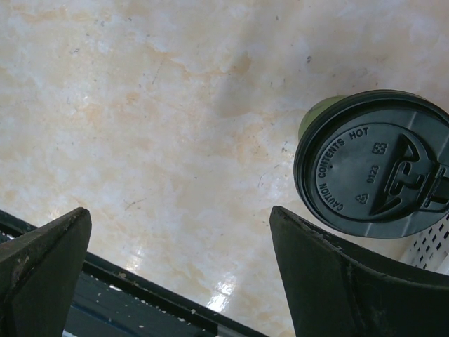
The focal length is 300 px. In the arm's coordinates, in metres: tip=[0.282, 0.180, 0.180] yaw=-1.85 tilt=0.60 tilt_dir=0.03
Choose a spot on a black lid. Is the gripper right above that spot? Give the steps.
Black lid: at (381, 168)
Where the gripper would land: (217, 143)
Offset right in the image ≈ 0.106 m
Offset up in the image ≈ 0.016 m (measured parallel to the ground, though from here the point appears below the landing spot)
Image right, in the arm's axes = (cos(yaw), sin(yaw)) = (cos(-1.85), sin(-1.85)) = (-0.276, -0.961)
Image up, in the arm's axes = (-sin(yaw), cos(yaw)) = (0.961, -0.276)
Move = offset right × image right + offset up × image up = 0.106 × (-0.276, -0.961) + 0.016 × (0.961, -0.276) = (-0.014, -0.106) m
Target = tip + move = (0.282, 0.180) + (-0.014, -0.106) = (0.268, 0.074) m
Length of the move = √((-0.014)² + (-0.106)²) = 0.107 m
Lined up (within 0.02 m)? 0.107 ≥ 0.02, so no
